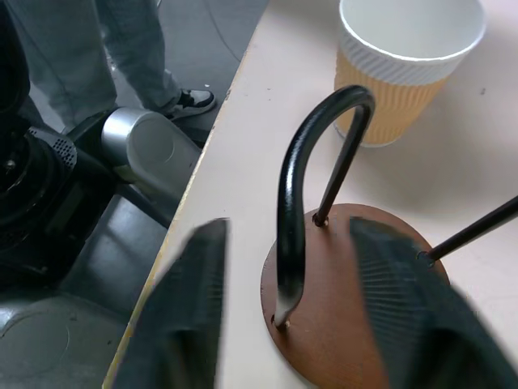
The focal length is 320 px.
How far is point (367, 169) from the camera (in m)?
0.218
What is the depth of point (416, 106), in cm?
18.4
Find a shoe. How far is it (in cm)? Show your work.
Location: (193, 103)
Edges: (164, 107), (214, 97)
Span in pixels = sqrt((214 - 164)**2 + (107 - 97)**2) = 51 px
Actual span ~ 19.9 cm
Depth = focal length * actual span / span in pixels = 320 * 19.9 / 51 = 124.9 cm
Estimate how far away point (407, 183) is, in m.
0.212
